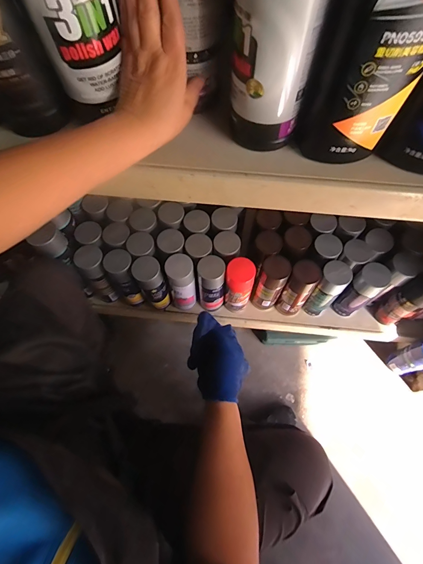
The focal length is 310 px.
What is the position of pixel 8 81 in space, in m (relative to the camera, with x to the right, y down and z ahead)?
(-0.207, -0.204, 0.320)

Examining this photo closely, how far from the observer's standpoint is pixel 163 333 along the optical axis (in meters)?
0.972

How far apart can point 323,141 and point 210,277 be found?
1.299 feet

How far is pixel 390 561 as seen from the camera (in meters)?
0.804

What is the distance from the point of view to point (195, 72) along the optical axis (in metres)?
0.347

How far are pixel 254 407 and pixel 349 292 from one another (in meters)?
0.404

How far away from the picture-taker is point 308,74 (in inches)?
11.72

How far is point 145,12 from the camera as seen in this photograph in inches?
11.00

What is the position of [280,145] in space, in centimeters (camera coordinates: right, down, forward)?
(8.0, -16.0, 36.7)

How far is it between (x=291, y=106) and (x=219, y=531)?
1.584 ft

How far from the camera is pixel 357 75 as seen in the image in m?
0.269

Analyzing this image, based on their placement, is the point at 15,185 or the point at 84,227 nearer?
the point at 15,185

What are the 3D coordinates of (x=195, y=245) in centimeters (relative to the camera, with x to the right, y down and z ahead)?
(-3.5, -8.4, 71.4)

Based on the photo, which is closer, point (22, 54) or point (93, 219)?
point (22, 54)

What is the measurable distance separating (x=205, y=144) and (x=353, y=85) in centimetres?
17.2

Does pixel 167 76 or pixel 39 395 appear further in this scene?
pixel 39 395

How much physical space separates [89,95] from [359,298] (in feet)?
2.212

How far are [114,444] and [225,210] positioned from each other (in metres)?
0.534

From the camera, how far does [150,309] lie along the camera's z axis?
0.863m

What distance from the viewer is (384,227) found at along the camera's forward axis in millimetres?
715

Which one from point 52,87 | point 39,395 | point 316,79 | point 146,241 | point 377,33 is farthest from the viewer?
point 146,241

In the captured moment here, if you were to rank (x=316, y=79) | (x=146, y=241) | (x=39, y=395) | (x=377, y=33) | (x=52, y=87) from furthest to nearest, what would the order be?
(x=146, y=241) > (x=39, y=395) > (x=52, y=87) > (x=316, y=79) > (x=377, y=33)

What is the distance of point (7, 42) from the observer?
293 mm
